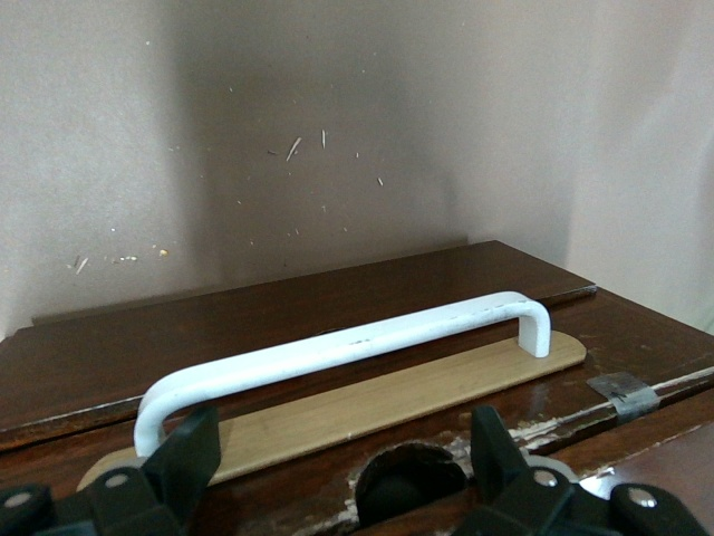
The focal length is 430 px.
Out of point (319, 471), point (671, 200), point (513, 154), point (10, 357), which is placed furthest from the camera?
point (671, 200)

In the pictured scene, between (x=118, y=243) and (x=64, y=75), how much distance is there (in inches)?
3.65

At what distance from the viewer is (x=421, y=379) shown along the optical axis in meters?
0.179

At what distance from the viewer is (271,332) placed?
23.0 centimetres

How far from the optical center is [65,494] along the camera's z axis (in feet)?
0.468

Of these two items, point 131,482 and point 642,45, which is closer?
point 131,482

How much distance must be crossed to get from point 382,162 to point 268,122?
0.082m

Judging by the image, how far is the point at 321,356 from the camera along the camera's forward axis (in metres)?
0.152

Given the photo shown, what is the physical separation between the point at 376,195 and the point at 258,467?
208mm

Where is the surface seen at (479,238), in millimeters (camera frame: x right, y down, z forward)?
(96, -28, 350)

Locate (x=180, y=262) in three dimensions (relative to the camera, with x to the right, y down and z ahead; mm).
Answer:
(-114, -6, 274)

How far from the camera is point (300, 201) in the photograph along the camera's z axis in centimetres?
28.9

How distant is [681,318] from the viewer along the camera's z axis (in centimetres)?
48.2

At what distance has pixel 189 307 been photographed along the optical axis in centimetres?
26.6

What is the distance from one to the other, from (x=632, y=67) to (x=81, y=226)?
0.420 m

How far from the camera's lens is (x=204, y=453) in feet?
0.454

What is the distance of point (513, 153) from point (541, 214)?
6.3cm

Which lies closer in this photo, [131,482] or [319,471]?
[131,482]

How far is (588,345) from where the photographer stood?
0.201 m

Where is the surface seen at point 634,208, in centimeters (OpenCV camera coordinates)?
(25.5, -6.0, 40.0)

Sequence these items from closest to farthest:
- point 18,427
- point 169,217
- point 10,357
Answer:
point 18,427 < point 10,357 < point 169,217

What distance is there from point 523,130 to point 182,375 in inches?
11.90
